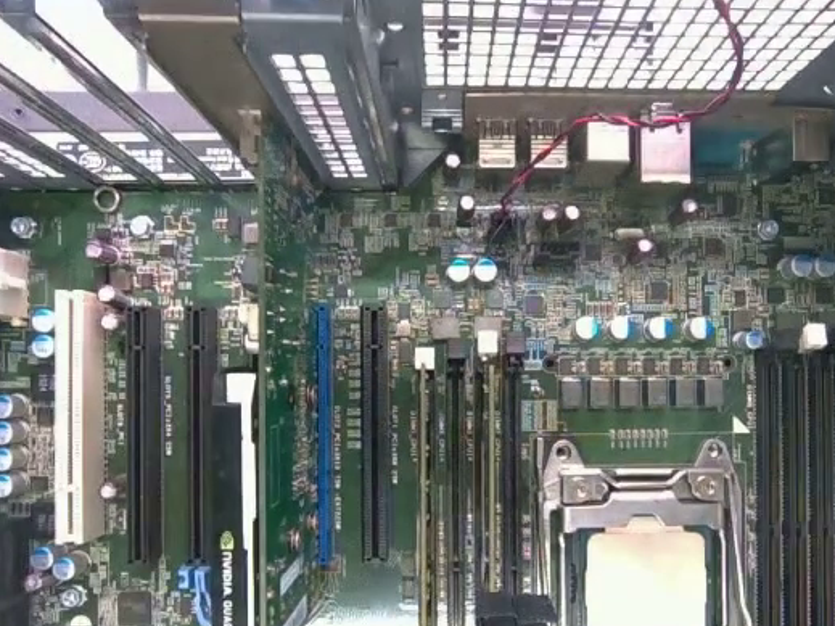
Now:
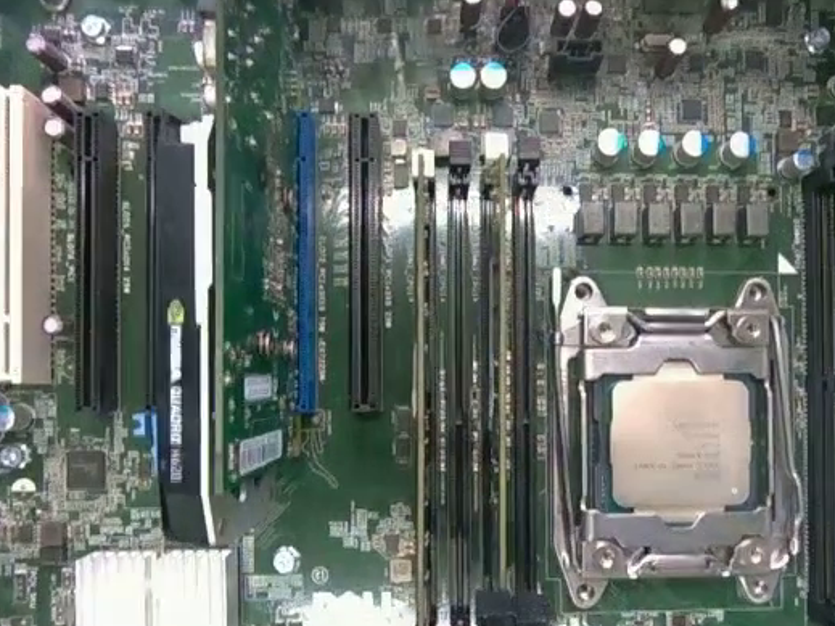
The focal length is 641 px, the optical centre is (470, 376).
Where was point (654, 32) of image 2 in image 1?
[625, 225]
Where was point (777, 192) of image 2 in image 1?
[733, 362]
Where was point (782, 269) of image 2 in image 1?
[737, 429]
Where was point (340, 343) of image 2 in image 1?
[353, 498]
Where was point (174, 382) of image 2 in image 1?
[225, 597]
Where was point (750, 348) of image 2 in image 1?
[707, 503]
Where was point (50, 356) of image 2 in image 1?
[104, 510]
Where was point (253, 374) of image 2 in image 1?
[287, 569]
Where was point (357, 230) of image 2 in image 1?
[368, 406]
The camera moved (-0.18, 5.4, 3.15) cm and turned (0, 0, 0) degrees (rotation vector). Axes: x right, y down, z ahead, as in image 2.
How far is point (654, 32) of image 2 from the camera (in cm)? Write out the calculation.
Match in image 1: (625, 225)
Lens distortion: small
Corrected for the turn = (625, 225) rotated by (0, 0, 0) degrees = (625, 225)
Parallax in y = 225 - 32 = 193 px
Pixels from centre = 225 - 376 = -151 px
Depth = (focal length · move down - pixels from centre · move ahead) / parallax = (641 · 5.4 - (-151) · 3.15) / 193 = (3461.4 - (-475.65)) / 193 = 3937.05 / 193 = 20.4 cm
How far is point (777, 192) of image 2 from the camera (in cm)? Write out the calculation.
Match in image 1: (733, 362)
Lens distortion: small
Corrected for the turn = (733, 362) rotated by (0, 0, 0) degrees = (733, 362)
Parallax in y = 362 - 192 = 170 px
Pixels from centre = 362 - 376 = -14 px
Depth = (focal length · move down - pixels from centre · move ahead) / parallax = (641 · 5.4 - (-14) · 3.15) / 170 = (3461.4 - (-44.1)) / 170 = 3505.5 / 170 = 20.6 cm
